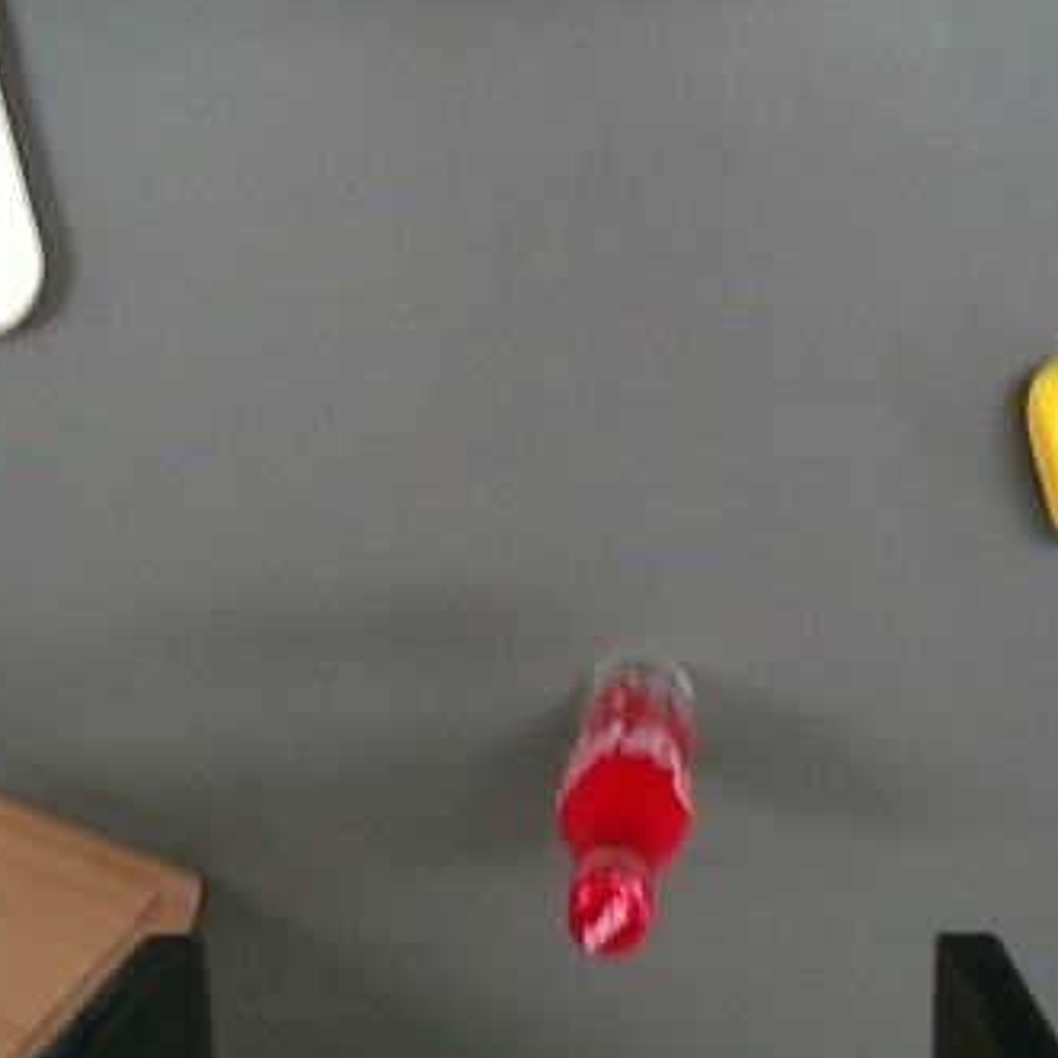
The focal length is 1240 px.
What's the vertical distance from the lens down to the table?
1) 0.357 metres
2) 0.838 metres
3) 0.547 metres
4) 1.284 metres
3
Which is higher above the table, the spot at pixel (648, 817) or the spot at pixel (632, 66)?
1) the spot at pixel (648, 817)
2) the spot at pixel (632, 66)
1
